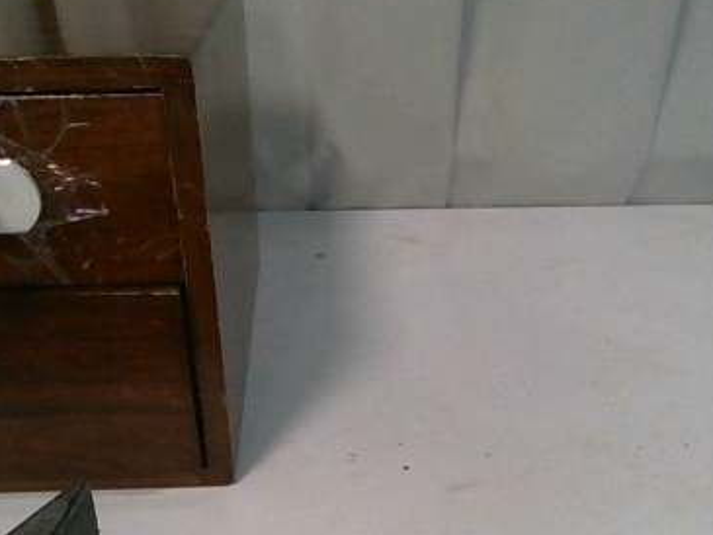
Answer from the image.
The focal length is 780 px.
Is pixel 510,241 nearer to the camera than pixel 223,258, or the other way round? pixel 223,258
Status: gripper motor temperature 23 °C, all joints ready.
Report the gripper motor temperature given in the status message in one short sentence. The gripper motor temperature is 23 °C.
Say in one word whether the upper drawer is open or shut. Shut.
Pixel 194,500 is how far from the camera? 0.380 metres
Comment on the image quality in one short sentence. The image is slightly soft and grainy, with muted lighting.
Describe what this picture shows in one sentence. A dark brown wooden cabinet with drawers stands at the left of a pale, lightly speckled surface, with light grey vertical panels or folds behind it.
